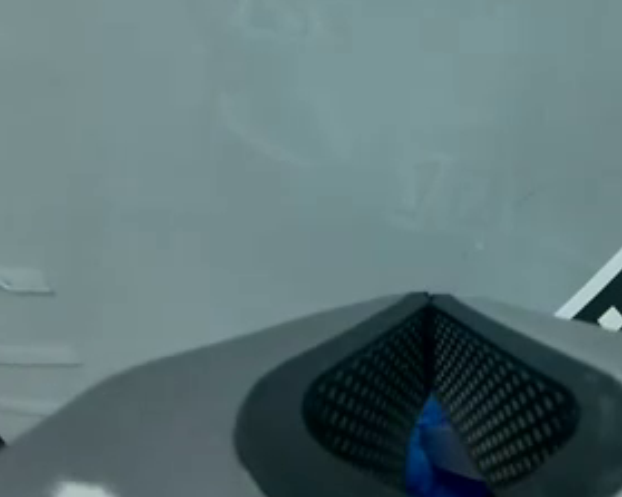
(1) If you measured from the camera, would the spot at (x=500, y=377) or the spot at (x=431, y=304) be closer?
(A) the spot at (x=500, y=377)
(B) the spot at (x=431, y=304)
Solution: (A) the spot at (x=500, y=377)
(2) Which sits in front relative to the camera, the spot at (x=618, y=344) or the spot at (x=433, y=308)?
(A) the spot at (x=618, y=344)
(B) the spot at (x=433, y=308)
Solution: (A) the spot at (x=618, y=344)
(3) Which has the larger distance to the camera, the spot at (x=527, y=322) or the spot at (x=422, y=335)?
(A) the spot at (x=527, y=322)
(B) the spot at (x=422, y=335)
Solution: (B) the spot at (x=422, y=335)
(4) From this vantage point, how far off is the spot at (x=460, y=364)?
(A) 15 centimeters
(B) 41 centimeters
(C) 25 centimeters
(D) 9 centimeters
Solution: (D) 9 centimeters
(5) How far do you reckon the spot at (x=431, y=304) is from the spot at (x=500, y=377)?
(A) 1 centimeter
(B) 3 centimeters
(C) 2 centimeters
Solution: (B) 3 centimeters
